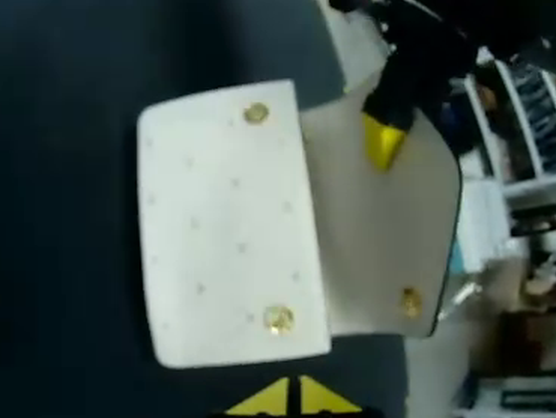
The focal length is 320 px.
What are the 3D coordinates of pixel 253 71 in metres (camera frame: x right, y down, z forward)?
(-0.034, -0.186, 0.401)

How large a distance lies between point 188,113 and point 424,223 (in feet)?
0.609

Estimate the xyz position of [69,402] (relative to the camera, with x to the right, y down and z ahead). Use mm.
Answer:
(-164, 139, 173)

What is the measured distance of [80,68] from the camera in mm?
247

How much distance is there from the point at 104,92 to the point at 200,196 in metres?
0.161

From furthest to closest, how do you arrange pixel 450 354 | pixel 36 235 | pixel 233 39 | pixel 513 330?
pixel 513 330 → pixel 450 354 → pixel 233 39 → pixel 36 235

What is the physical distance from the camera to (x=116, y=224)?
244 millimetres

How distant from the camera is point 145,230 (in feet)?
0.707

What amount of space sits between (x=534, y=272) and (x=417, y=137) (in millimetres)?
5115

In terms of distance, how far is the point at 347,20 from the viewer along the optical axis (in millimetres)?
2485

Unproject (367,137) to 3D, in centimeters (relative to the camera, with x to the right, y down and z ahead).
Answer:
(6.0, -5.0, 21.0)

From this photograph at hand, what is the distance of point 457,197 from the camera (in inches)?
6.38

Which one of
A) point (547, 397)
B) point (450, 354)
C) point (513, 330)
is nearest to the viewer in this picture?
point (547, 397)

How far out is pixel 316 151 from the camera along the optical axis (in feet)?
0.888

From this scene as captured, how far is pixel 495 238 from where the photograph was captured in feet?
4.469

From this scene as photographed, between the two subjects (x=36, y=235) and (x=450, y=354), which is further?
(x=450, y=354)

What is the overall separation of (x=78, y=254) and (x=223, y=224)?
0.405 feet

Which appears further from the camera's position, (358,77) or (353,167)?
(358,77)

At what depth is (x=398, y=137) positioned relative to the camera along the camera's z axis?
0.196 metres

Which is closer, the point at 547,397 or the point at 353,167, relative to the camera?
the point at 353,167

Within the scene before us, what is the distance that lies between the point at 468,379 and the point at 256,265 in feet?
12.254

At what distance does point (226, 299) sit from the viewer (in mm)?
200

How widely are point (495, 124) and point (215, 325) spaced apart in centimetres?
281.8
